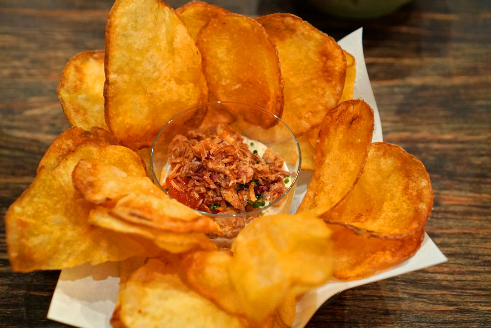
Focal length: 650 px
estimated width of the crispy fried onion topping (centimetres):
5.1
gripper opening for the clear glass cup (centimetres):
6.5
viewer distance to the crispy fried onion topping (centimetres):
27.8
